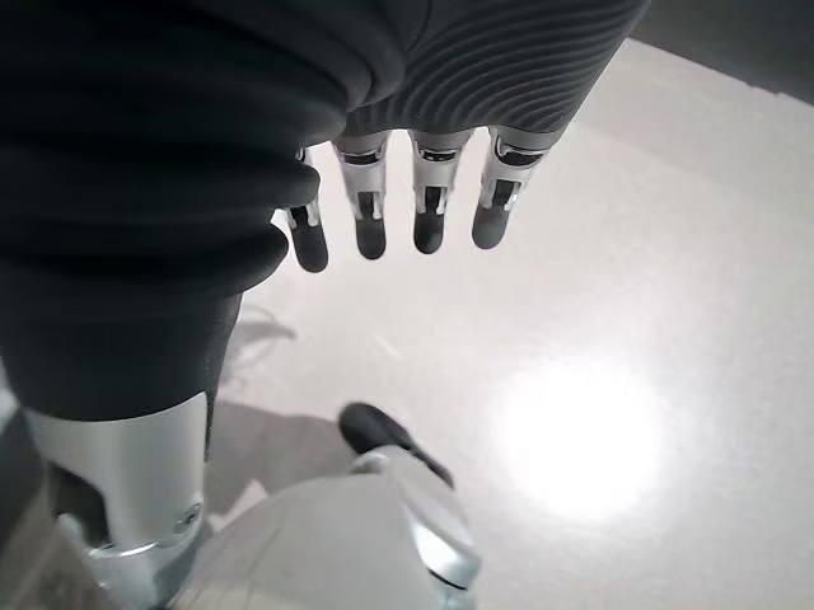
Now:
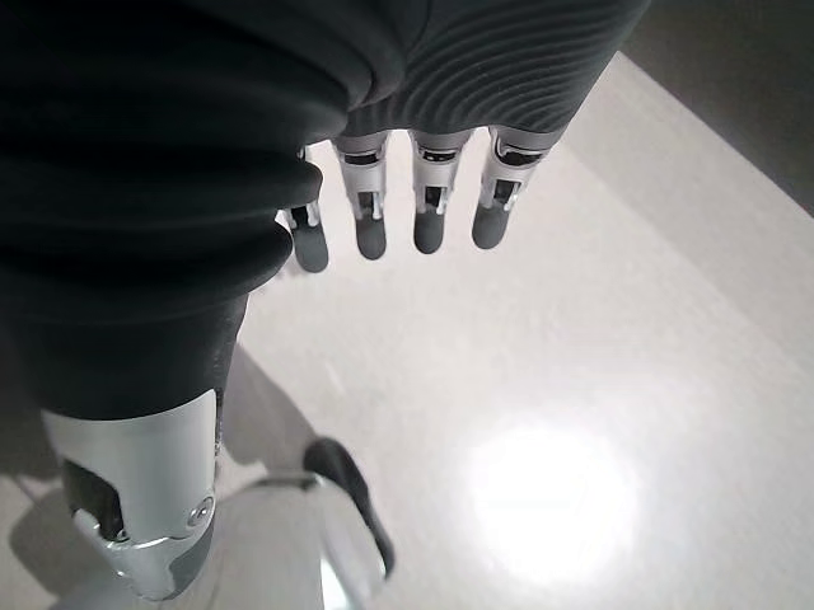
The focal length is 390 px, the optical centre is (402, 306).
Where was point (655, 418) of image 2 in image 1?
[654, 267]
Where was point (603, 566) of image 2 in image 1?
[659, 412]
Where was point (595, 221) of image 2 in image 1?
hidden
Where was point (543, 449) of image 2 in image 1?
[566, 331]
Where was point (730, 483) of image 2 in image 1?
[741, 298]
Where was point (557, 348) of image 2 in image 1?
[545, 240]
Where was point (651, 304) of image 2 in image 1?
[611, 170]
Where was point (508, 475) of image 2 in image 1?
[544, 366]
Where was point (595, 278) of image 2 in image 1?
[555, 167]
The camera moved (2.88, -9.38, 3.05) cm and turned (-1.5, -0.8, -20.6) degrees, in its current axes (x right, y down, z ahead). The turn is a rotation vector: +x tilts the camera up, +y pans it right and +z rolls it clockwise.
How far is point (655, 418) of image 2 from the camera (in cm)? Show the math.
In image 1: (654, 267)
Lens distortion: small
Corrected for the turn = (654, 267) rotated by (1.5, 0.8, 20.6) degrees = (661, 350)
Disparity in y = 350 - 418 = -68 px
Pixels from centre = 350 - 306 = 44 px
Depth = (focal length × move down - pixels from centre × move ahead) / disparity = (390 × (-9.38) - 44 × 3.05) / (-68) = (-3658.2 - 134.2) / (-68) = -3792.4 / (-68) = 55.8 cm
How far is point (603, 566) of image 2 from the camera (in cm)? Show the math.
In image 1: (659, 412)
Lens distortion: small
Corrected for the turn = (659, 412) rotated by (1.5, 0.8, 20.6) degrees = (612, 486)
Disparity in y = 486 - 566 = -80 px
Pixels from centre = 486 - 306 = 180 px
Depth = (focal length × move down - pixels from centre × move ahead) / disparity = (390 × (-9.38) - 180 × 3.05) / (-80) = (-3658.2 - 549) / (-80) = -4207.2 / (-80) = 52.6 cm
